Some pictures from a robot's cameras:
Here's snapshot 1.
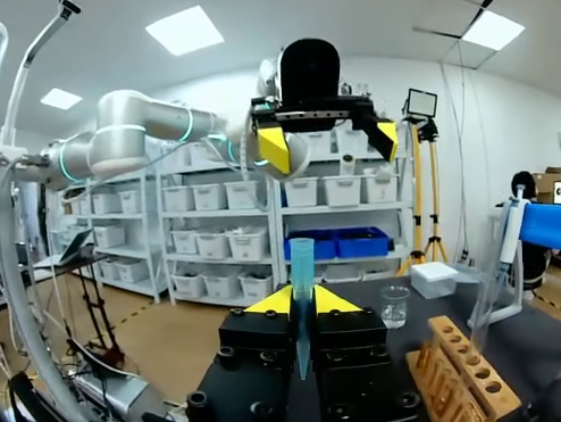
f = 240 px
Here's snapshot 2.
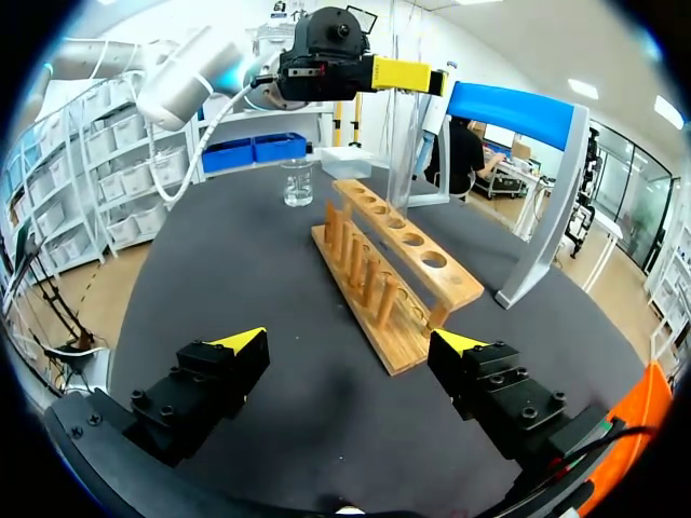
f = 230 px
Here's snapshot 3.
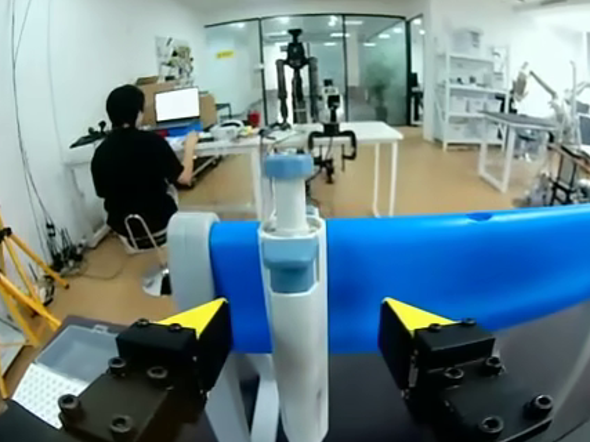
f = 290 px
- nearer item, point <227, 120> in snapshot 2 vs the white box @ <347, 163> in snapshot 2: the white box @ <347, 163> in snapshot 2
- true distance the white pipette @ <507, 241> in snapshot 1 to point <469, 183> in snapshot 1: 251 centimetres
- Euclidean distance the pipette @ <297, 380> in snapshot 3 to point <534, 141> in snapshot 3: 491 centimetres
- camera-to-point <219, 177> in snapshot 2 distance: 60 centimetres
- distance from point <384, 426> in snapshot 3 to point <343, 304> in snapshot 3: 24 centimetres
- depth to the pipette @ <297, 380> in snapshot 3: 11 centimetres
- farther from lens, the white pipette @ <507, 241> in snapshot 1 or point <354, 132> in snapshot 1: point <354, 132> in snapshot 1
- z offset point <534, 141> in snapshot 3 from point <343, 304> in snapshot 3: 309 centimetres
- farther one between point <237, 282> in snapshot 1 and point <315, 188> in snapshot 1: point <237, 282> in snapshot 1
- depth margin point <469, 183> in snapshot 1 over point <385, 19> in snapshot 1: 56 centimetres
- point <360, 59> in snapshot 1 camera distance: 223 centimetres
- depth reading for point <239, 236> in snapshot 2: 34 centimetres
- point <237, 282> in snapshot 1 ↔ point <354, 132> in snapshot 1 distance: 174 centimetres
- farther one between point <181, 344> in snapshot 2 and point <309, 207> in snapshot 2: point <309, 207> in snapshot 2
